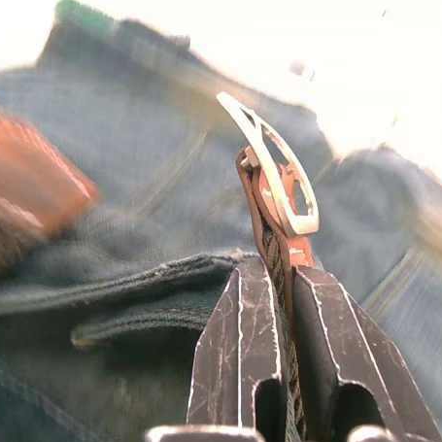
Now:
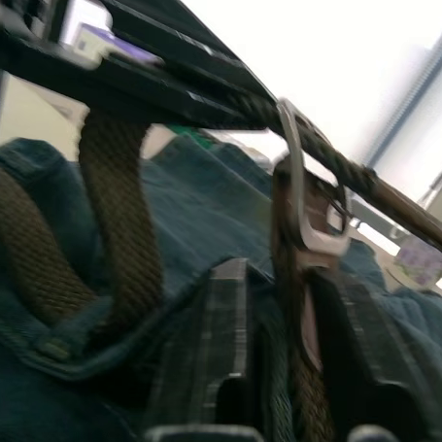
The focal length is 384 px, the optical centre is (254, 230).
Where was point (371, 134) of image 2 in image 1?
out of view
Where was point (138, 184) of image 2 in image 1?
moved
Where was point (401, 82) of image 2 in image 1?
out of view
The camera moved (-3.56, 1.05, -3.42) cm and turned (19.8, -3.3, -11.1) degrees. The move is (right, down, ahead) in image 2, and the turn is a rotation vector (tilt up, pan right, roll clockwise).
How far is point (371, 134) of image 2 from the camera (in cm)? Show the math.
Same point in image 1: out of view, so can't triangulate
Estimated depth ≈ 82.8 cm
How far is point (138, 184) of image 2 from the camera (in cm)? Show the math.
Same point in image 1: it moved, so can't triangulate
Estimated depth ≈ 11.8 cm
